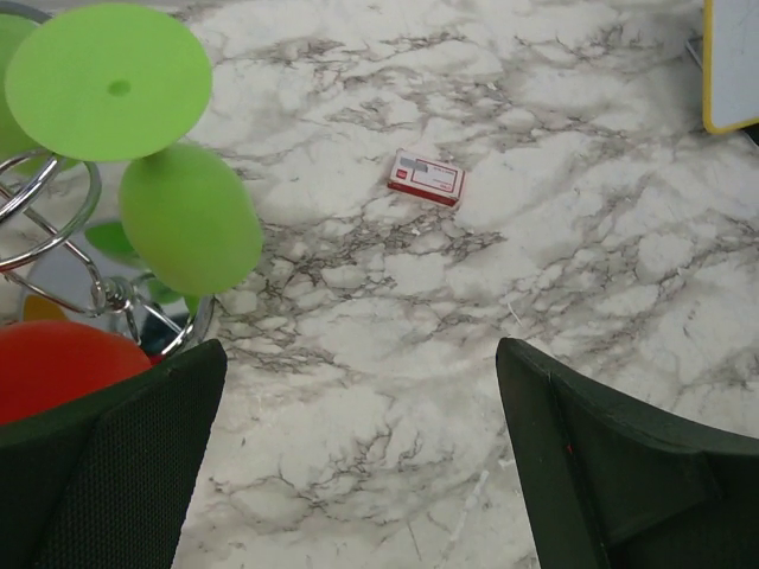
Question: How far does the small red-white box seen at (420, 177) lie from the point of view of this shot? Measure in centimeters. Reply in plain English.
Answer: The camera is separated from the small red-white box seen at (420, 177) by 44.9 centimeters.

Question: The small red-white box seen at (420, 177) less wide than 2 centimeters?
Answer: no

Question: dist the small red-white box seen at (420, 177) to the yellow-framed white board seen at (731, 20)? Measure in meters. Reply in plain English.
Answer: The estimated distance from the yellow-framed white board seen at (731, 20) to the small red-white box seen at (420, 177) is 0.362 meters.

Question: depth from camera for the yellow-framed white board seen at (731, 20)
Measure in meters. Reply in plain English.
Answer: Seen from the camera, the yellow-framed white board seen at (731, 20) lies at a depth of 0.472 meters.

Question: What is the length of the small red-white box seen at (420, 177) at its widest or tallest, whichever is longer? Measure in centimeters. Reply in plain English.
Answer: The span of the small red-white box seen at (420, 177) along its longest direction is 6.9 centimeters.

